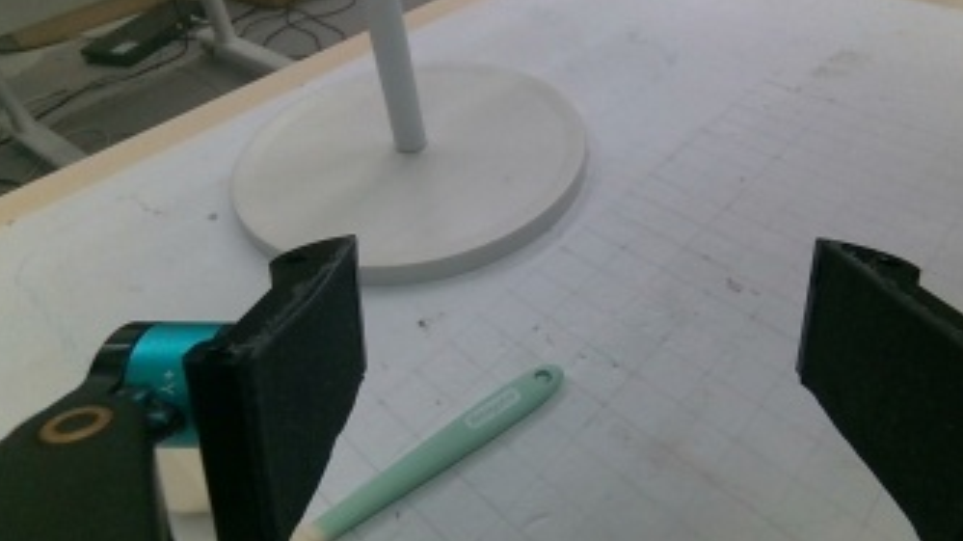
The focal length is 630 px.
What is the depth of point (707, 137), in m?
0.38
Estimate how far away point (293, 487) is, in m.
0.07
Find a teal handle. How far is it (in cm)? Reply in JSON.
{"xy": [519, 397], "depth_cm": 24.6}
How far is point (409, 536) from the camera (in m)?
0.22
